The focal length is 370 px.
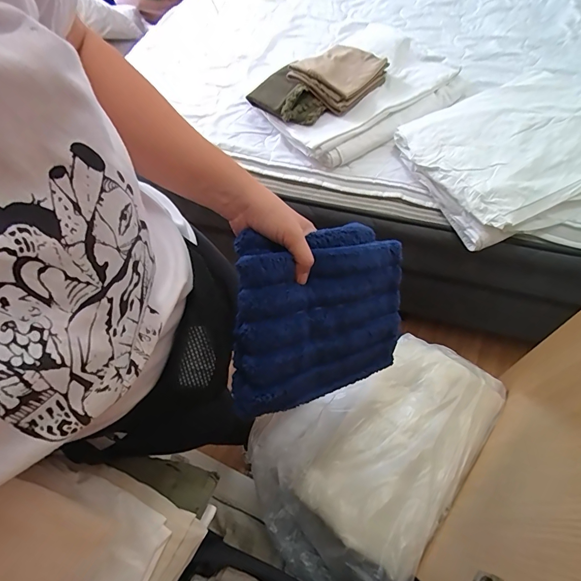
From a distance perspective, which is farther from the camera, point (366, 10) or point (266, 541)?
point (366, 10)

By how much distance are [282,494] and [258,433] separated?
103mm

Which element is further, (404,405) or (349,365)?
(404,405)

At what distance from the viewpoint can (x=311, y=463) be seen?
57.1cm

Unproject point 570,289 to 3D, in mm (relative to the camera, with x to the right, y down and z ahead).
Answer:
(645, -2, 822)

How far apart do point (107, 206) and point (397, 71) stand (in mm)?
1081

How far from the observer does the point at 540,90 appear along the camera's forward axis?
90.4cm

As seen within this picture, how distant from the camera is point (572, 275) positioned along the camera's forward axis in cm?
77.7

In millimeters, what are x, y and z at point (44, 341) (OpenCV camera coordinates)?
(-124, 26, 193)

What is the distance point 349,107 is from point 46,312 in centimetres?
91.0

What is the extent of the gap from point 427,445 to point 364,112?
769mm

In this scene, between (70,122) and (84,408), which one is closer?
(70,122)

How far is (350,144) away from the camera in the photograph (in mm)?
908

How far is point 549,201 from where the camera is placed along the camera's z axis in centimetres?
74.7

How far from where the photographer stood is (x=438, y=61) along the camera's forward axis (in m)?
1.037

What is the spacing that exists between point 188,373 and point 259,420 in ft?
0.810

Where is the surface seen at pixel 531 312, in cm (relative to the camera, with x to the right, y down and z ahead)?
(61.6, 5.7, 91.2)

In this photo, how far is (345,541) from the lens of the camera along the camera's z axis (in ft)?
1.609

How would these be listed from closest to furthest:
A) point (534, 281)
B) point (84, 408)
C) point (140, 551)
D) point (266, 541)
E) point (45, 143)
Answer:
point (45, 143) → point (84, 408) → point (140, 551) → point (266, 541) → point (534, 281)

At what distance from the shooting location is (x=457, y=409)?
0.571 m

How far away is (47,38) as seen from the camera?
17.2 cm

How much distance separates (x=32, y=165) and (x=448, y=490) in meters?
0.608

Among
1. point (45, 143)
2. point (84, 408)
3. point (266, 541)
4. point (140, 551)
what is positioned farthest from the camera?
point (266, 541)
